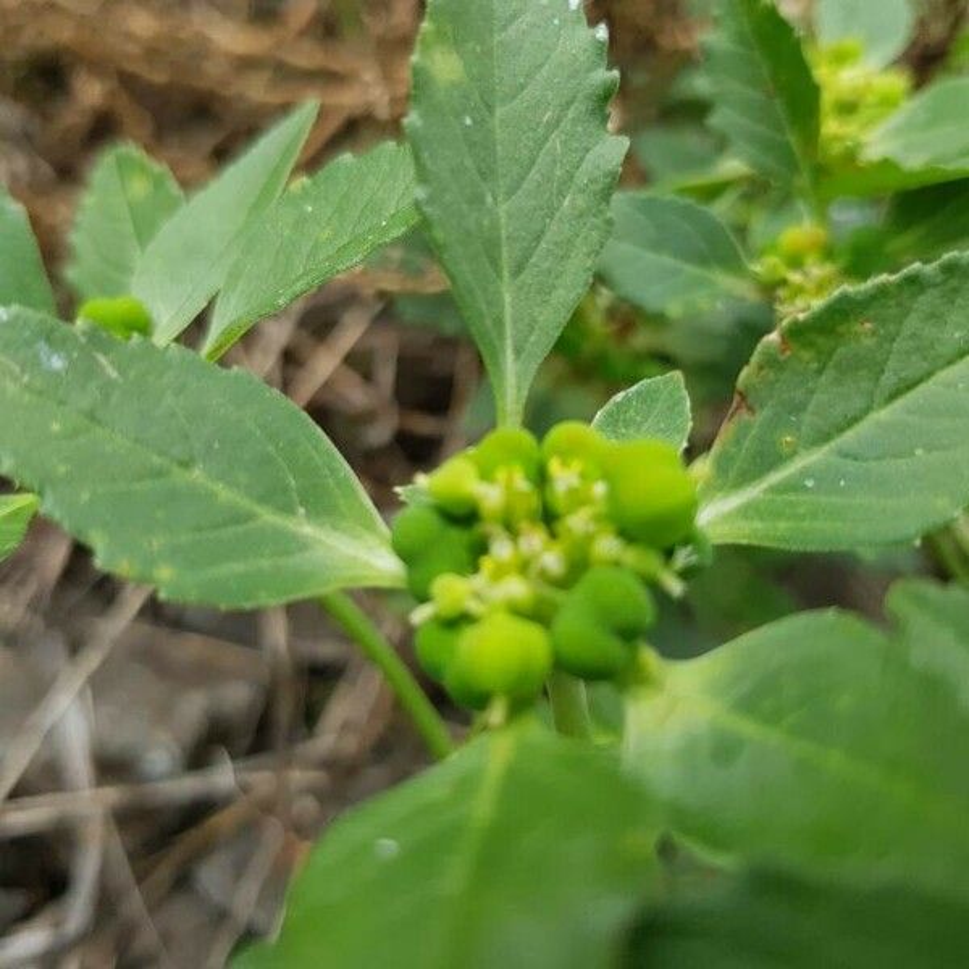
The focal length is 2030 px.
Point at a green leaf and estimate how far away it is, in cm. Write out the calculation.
Location: (215, 226)
Edge pixels: (154, 336), (312, 104)
Apparent size = √((312 − 154)² + (336 − 104)²) = 281 px
Real size ≈ 1.7 cm
Depth = focal length × real size ÷ apparent size = 2030 × 1.7 ÷ 281 = 12.3 cm
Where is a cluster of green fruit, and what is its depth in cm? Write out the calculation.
Location: (541, 557)
Edge pixels: (419, 651), (677, 454)
Apparent size = √((677 − 419)² + (651 − 454)²) = 325 px
Real size ≈ 1.5 cm
Depth = focal length × real size ÷ apparent size = 2030 × 1.5 ÷ 325 = 9.4 cm
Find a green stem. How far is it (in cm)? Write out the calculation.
Location: (391, 671)
Edge pixels: (333, 593), (449, 751)
Apparent size = √((449 − 333)² + (751 − 593)²) = 196 px
Real size ≈ 1.3 cm
Depth = focal length × real size ÷ apparent size = 2030 × 1.3 ÷ 196 = 13.5 cm
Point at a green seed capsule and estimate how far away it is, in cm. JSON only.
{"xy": [650, 493], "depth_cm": 9.2}
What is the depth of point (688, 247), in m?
0.15
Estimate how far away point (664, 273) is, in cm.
14.8
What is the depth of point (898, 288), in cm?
9.8
